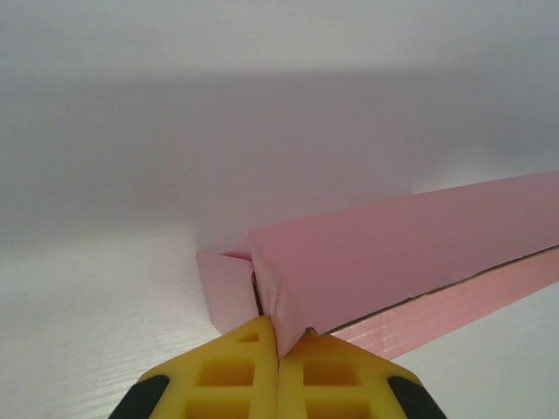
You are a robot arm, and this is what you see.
Question: Could you figure out which of pixel (x=173, y=183) and the box at pixel (x=397, y=246) is farther away?
A) the box at pixel (x=397, y=246)
B) pixel (x=173, y=183)
Answer: B

Question: how much behind pixel (x=122, y=203) is pixel (x=497, y=29)
A) 5cm
B) 10cm
C) 7cm
Answer: B

Question: how far away is pixel (x=168, y=286) from the camera in this shot
A) 61cm
B) 33cm
C) 17cm
D) 9cm
Answer: C

Question: Looking at this photo, what's the depth of pixel (x=190, y=207)?
A) 11cm
B) 18cm
C) 30cm
Answer: B

Question: what depth is pixel (x=221, y=104) at
A) 40cm
B) 27cm
C) 18cm
D) 13cm
Answer: C

Question: Please determine how far apart pixel (x=221, y=104) and the box at pixel (x=397, y=246) are.
A) 8cm
B) 19cm
C) 29cm
D) 13cm
Answer: D

